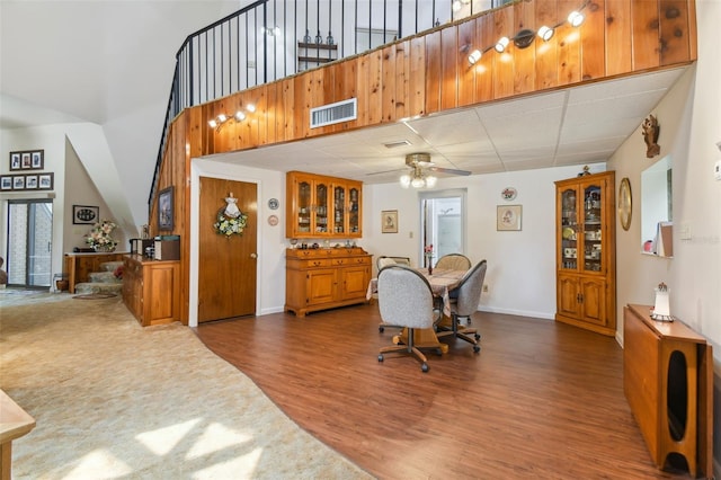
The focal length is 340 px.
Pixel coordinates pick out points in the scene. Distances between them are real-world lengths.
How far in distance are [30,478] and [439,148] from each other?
4.17m

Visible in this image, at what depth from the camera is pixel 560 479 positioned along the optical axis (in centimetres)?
175

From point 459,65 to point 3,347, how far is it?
17.8 ft

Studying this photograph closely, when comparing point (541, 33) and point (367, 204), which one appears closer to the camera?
point (541, 33)

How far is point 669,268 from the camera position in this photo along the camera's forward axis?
8.14 feet

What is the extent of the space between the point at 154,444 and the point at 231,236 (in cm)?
337

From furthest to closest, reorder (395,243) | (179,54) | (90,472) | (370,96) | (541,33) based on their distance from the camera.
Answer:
1. (395,243)
2. (179,54)
3. (370,96)
4. (541,33)
5. (90,472)

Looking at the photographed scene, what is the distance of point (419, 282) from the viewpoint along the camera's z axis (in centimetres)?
317

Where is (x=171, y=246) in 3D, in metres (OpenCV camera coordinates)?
(-2.60, 0.09, 4.72)

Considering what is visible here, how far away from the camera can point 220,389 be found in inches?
109

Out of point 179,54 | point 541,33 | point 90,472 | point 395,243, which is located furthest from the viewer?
point 395,243

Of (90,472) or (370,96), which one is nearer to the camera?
(90,472)

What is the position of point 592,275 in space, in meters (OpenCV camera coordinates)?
(2.97, 0.45, 4.40)

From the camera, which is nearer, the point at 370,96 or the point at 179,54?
the point at 370,96

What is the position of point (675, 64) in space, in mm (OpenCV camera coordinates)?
(1899, -1056, 2070)

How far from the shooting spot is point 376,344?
12.9 ft

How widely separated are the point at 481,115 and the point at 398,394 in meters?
2.44

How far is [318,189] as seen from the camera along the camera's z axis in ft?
19.3

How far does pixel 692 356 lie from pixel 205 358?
369 centimetres

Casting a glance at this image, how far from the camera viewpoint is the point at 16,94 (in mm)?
5121

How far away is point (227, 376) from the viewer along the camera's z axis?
3000mm

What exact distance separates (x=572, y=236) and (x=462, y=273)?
178 centimetres

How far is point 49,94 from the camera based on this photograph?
535cm
